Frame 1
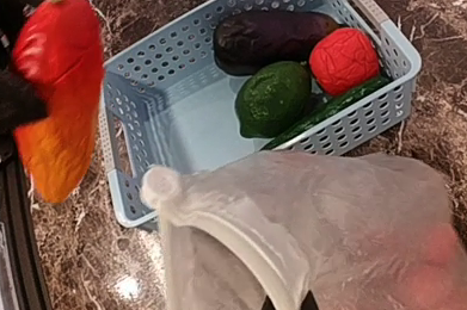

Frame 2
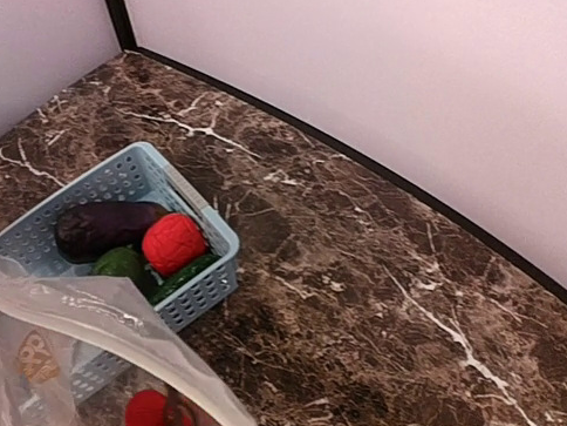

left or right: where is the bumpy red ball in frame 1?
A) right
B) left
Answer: A)
